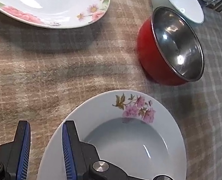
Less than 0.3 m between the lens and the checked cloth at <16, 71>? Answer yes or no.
yes
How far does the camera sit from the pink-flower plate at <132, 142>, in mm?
About 247 mm from the camera.
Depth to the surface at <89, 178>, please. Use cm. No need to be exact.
I'd estimate 8 cm.
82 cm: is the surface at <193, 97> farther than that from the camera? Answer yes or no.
no
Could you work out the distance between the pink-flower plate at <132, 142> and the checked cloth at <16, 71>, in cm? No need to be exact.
My estimate is 16 cm.
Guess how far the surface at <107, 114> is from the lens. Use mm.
Roughly 222 mm from the viewpoint.
